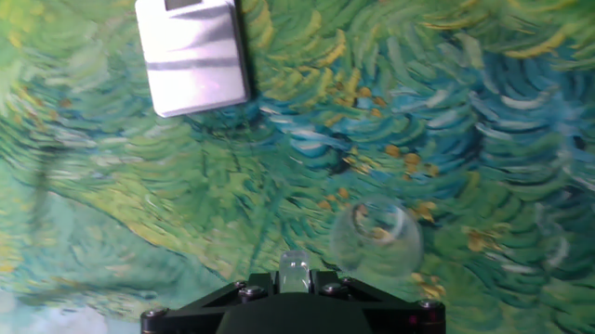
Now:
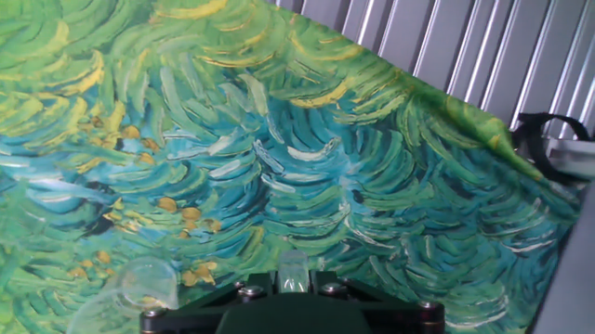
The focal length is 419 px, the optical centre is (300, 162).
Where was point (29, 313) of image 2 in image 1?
[290, 233]
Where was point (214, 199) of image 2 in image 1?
[432, 146]
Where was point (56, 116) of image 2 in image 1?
[310, 83]
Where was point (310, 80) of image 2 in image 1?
[525, 31]
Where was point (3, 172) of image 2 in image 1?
[275, 126]
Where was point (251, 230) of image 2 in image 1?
[467, 175]
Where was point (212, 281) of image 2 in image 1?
[431, 219]
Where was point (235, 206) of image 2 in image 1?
[451, 152]
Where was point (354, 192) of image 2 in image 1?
[575, 138]
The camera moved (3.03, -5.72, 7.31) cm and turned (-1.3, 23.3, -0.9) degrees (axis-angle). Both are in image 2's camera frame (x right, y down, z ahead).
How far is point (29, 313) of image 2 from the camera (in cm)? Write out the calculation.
In image 1: (290, 233)
Lens distortion: small
With the camera's turn undone = (290, 233) rotated by (1.3, -23.3, 0.9) degrees = (107, 228)
Disparity in y = 228 − 313 = -85 px
Pixels from centre = 228 − 162 = 66 px
Depth = (focal length × move down − pixels from centre × move ahead) / disparity = (419 × (-5.72) − 66 × 7.31) / (-85) = (-2396.68 − 482.46) / (-85) = -2879.14 / (-85) = 33.9 cm
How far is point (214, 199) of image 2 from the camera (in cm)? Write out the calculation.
In image 1: (432, 146)
Lens distortion: small
With the camera's turn undone = (432, 146) rotated by (1.3, -23.3, 0.9) degrees = (258, 138)
Disparity in y = 138 − 199 = -61 px
Pixels from centre = 138 − 162 = -24 px
Depth = (focal length × move down − pixels from centre × move ahead) / disparity = (419 × (-5.72) − (-24) × 7.31) / (-61) = (-2396.68 − (-175.44)) / (-61) = -2221.24 / (-61) = 36.4 cm
